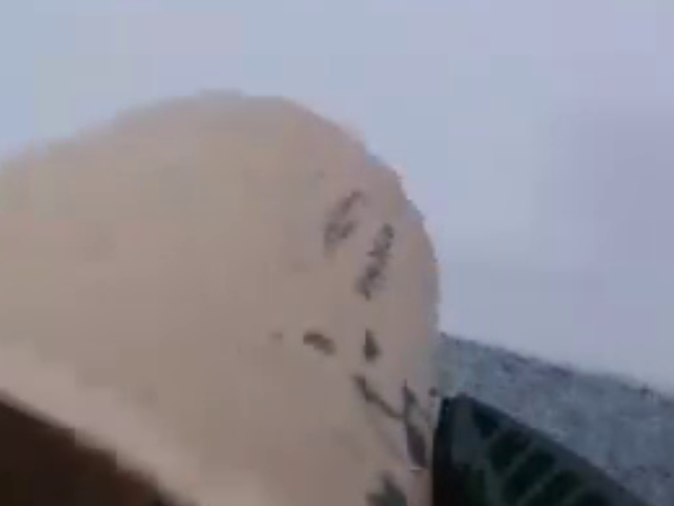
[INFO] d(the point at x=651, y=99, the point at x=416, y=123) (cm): 7.9
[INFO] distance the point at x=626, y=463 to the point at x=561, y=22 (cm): 15.5
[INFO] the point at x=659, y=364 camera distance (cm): 40.4
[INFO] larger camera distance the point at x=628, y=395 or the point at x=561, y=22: point at x=628, y=395
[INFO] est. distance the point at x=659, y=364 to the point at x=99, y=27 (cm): 22.3
